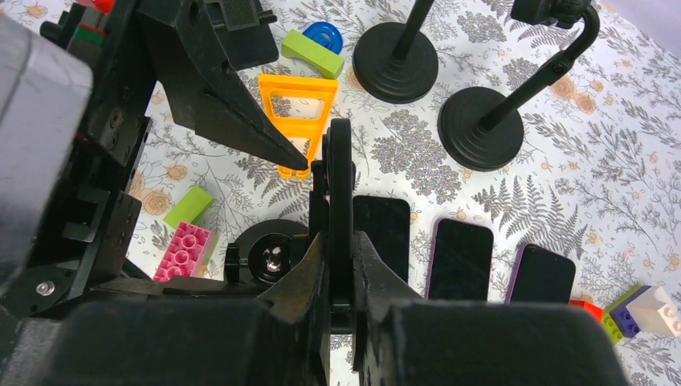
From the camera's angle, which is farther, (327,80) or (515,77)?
(515,77)

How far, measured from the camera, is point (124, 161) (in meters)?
0.134

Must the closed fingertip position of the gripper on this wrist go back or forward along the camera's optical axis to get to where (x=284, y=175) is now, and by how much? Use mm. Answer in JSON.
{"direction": "forward", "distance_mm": 240}

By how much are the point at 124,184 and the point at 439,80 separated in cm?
41.2

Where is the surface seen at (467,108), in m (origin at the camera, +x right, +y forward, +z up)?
(0.157, 0.437, 0.111)

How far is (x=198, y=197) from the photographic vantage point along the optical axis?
37.0cm

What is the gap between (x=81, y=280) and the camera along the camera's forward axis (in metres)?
0.127

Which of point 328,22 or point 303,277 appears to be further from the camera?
point 328,22

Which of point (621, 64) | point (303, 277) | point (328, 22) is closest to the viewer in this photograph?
point (303, 277)

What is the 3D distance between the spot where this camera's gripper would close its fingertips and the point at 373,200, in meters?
0.253

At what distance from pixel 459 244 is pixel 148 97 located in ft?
1.154

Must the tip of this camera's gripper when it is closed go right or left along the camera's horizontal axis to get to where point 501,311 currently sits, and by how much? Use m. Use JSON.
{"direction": "right", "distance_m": 0.016}

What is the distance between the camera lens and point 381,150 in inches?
16.74

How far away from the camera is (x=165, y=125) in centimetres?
39.5

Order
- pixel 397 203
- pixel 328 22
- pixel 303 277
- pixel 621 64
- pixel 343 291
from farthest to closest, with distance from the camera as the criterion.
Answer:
pixel 621 64, pixel 328 22, pixel 397 203, pixel 343 291, pixel 303 277

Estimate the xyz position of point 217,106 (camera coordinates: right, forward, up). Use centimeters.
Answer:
(-5.5, 15.1, 3.9)

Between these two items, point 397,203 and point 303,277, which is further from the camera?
point 397,203

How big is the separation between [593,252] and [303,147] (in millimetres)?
385

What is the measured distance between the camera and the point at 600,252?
0.436 meters

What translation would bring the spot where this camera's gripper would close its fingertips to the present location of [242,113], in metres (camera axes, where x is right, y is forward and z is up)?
(-0.046, 0.009, 0.056)

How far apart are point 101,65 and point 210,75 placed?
40mm

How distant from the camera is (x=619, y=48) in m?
0.518

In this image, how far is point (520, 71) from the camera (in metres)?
0.482

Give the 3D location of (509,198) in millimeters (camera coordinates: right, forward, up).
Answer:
(208, 435, -2)

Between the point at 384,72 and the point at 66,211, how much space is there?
0.377m

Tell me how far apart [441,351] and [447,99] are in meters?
0.450

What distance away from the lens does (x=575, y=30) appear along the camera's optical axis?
514 millimetres
